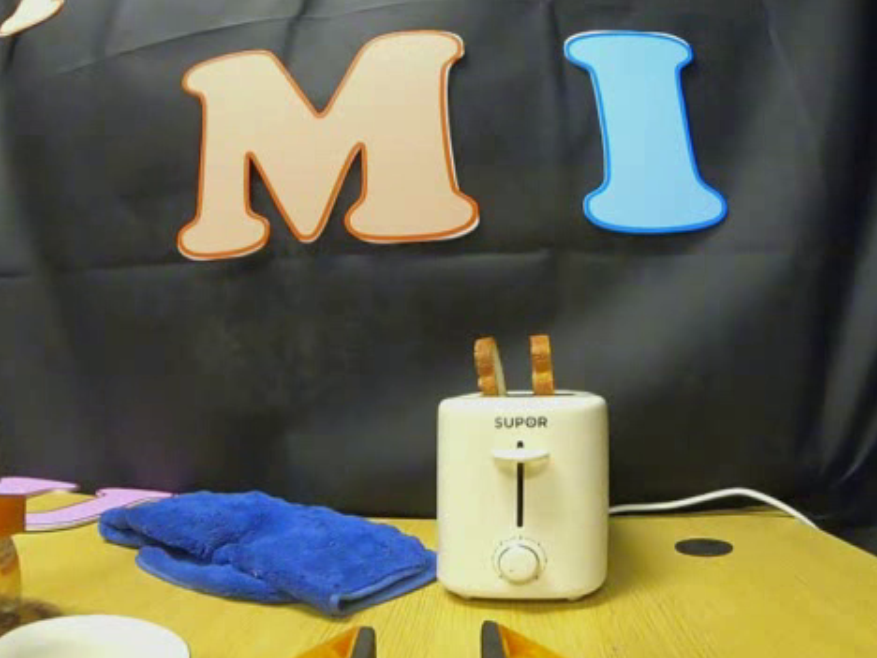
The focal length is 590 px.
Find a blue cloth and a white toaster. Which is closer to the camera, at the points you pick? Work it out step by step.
Blue cloth: at (238, 544), depth ~ 48.7 cm
White toaster: at (521, 447), depth ~ 40.6 cm
Compare the depths: 40.6 < 48.7
Closer to the camera: white toaster
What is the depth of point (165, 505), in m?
0.560
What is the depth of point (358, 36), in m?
0.685
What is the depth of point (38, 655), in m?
0.193
